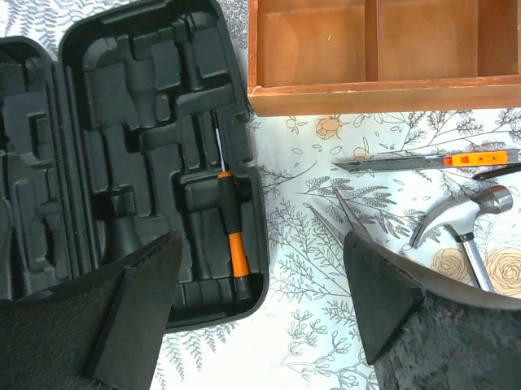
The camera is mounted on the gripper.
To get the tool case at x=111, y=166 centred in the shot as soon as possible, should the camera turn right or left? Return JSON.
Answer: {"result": "left"}
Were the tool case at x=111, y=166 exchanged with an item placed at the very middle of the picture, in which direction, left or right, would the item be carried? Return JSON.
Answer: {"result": "left"}
